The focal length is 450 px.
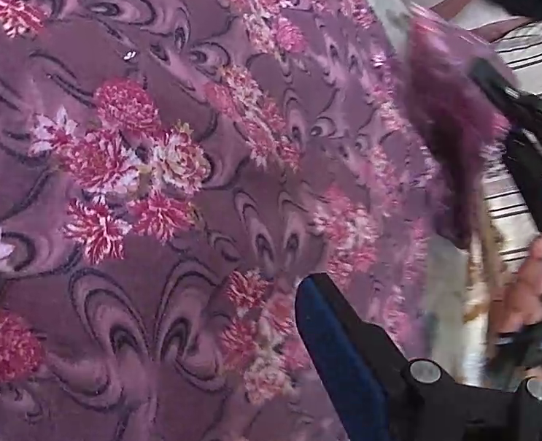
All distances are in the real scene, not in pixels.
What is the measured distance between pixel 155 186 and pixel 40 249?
45mm

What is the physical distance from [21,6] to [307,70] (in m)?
0.175

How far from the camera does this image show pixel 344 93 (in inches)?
11.08

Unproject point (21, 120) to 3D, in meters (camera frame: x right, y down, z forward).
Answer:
(-0.064, -0.025, 0.101)

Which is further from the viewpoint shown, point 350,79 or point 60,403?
point 350,79

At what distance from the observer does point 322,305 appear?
10.6 cm

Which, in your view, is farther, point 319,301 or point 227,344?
point 227,344

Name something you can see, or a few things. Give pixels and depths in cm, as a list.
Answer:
- purple flowered cloth [47, 133]: 10.8 cm

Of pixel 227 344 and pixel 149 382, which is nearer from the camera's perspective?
pixel 149 382

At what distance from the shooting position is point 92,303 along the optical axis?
0.391 ft

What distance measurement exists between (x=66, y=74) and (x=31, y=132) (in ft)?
0.069

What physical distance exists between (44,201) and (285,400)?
141mm

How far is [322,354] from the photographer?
0.338 ft

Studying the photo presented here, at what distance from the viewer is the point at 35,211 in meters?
0.106

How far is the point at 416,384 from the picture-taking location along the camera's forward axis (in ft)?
0.259

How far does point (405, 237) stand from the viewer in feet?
1.101

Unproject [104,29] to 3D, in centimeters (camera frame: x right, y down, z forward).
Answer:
(-5.1, -6.1, 12.6)

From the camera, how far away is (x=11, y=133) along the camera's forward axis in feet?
0.324
